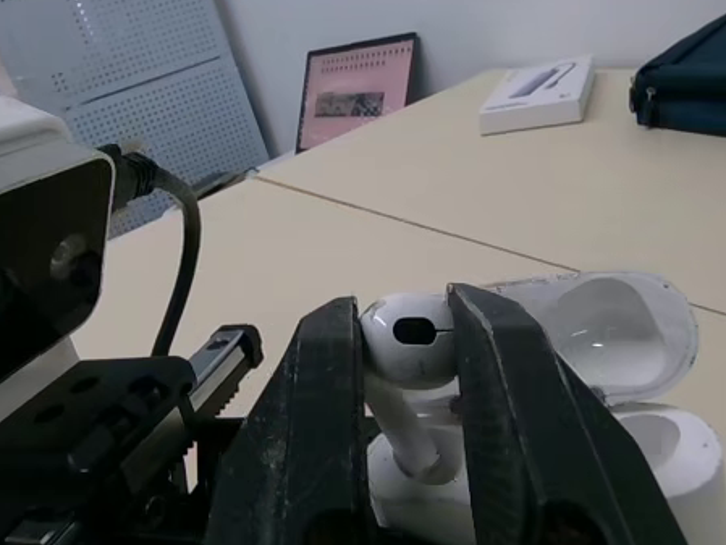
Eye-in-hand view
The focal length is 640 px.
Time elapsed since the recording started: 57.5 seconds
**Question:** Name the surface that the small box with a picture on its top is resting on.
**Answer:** The pale tabletop

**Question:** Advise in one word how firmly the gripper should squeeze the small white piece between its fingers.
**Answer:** Gently

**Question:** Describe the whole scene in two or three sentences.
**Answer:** A black two-fingered gripper holds a glossy white rounded piece with a dark oval opening, just above a white object with hollow compartments. Behind it is a pale tabletop with a white box and a dark zippered bag, and a pink sheet in a dark frame leans against the wall. A white device with a dark front panel and a black cable is at the left.

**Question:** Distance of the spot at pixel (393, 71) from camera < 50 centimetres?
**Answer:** no

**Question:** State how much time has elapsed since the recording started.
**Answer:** 57.5 seconds

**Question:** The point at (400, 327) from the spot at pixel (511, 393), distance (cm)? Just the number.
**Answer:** 2.7

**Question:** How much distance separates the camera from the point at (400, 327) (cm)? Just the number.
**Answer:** 9.3

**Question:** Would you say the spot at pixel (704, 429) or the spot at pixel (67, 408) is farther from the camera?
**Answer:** spot at pixel (67, 408)

